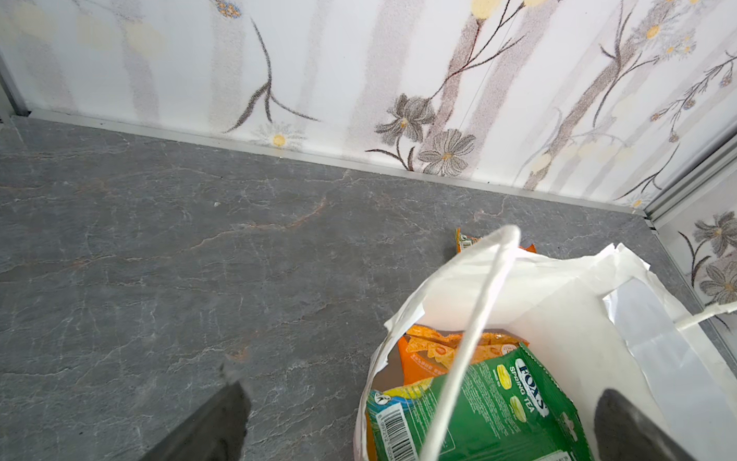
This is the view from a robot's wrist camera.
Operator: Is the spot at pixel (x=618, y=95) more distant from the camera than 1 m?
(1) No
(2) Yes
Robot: 1
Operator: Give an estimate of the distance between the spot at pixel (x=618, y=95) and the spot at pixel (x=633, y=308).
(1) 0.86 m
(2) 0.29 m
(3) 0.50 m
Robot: 3
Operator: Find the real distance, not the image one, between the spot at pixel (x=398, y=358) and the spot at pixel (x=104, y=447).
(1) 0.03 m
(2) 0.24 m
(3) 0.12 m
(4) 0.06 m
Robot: 2
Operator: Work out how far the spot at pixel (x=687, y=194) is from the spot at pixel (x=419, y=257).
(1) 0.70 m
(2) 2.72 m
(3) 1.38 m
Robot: 1
